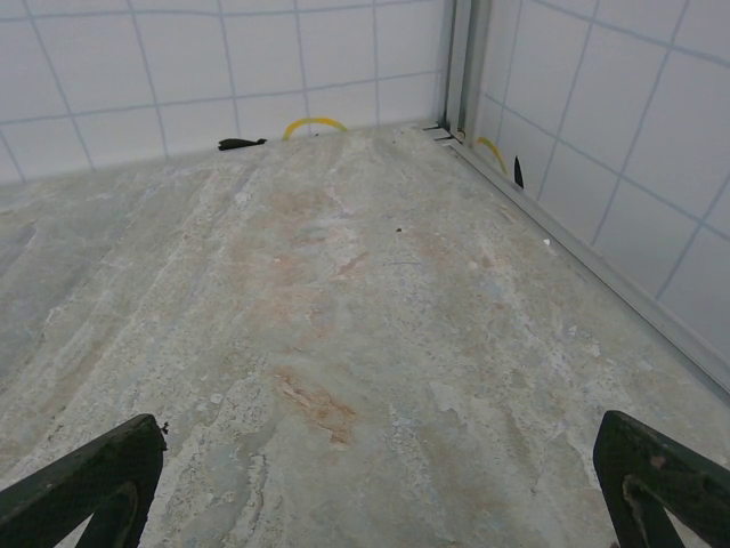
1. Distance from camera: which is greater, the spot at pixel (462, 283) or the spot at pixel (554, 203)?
the spot at pixel (554, 203)
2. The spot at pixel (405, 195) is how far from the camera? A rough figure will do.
35 cm
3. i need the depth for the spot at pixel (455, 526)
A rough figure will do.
17 cm
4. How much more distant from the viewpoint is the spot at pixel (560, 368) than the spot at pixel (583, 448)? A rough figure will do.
3 cm
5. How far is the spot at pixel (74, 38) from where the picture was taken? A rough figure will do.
37 cm
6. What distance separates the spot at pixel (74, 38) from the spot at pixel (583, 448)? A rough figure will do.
47 cm
